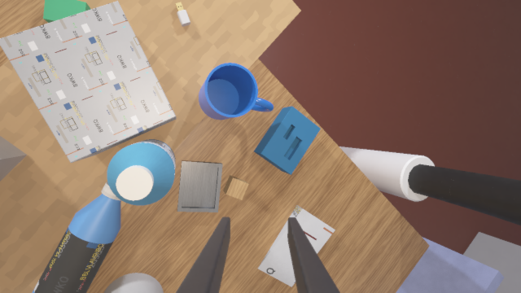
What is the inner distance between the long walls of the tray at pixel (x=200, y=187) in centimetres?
About 5.0 cm.
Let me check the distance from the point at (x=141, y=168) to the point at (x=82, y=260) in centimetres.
About 18.8 cm.
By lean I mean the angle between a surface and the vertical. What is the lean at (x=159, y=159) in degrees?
About 31°.
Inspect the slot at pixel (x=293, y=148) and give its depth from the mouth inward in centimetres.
About 1.1 cm.
